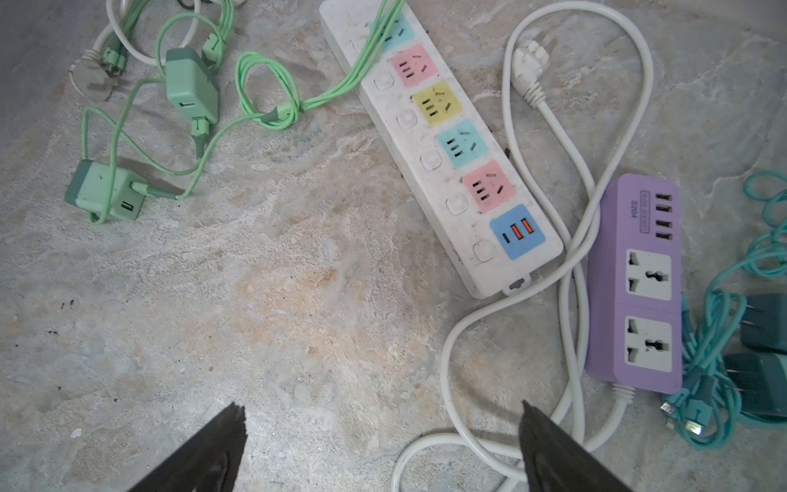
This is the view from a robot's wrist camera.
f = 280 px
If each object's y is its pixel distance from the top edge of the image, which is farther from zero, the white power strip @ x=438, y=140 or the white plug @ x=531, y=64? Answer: The white power strip
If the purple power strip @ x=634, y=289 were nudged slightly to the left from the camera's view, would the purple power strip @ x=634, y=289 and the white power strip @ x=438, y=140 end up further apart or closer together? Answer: Closer together
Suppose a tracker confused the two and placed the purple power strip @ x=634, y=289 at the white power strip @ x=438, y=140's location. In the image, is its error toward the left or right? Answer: Left
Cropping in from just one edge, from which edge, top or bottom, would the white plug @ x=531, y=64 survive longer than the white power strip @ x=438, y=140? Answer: Bottom
